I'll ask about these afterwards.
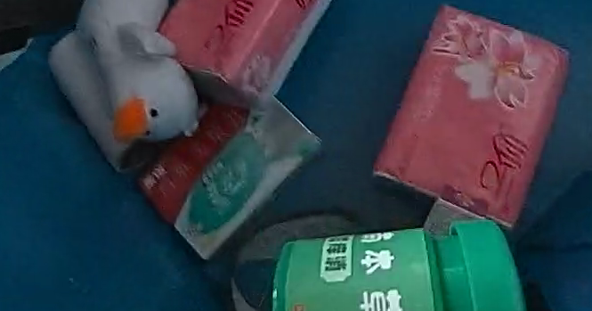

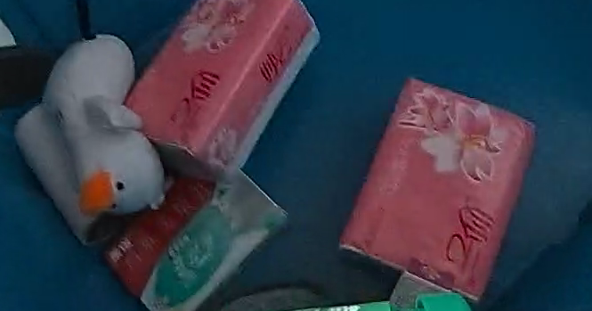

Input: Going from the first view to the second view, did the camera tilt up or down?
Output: Up.
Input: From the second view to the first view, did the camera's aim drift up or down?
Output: Down.
